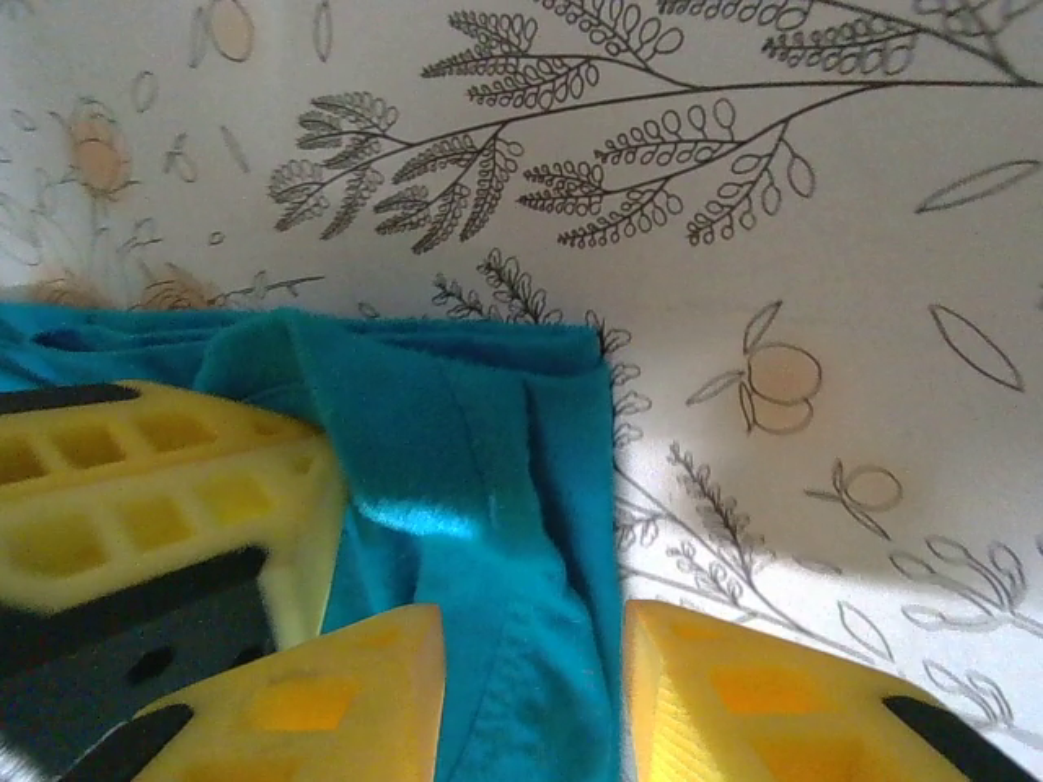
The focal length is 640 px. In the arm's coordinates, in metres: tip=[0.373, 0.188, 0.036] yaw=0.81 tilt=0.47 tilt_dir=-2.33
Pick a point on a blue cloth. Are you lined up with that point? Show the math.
Blue cloth: at (468, 430)
Spot straight below the gripper: (565, 583)
Offset right in the image ≈ -0.011 m
Offset up in the image ≈ 0.031 m
Image right, in the arm's axes = (cos(yaw), sin(yaw)) = (cos(0.81), sin(0.81)) = (0.689, 0.724)
Image up, in the arm's axes = (-sin(yaw), cos(yaw)) = (-0.724, 0.689)
Move = offset right × image right + offset up × image up = -0.011 × (0.689, 0.724) + 0.031 × (-0.724, 0.689) = (-0.030, 0.013) m
Goal = tip + move = (0.373, 0.188) + (-0.030, 0.013) = (0.343, 0.201) m
Length of the move = √((-0.030)² + 0.013²) = 0.033 m
Lined up (within 0.02 m)? 0.033 ≥ 0.02, so no
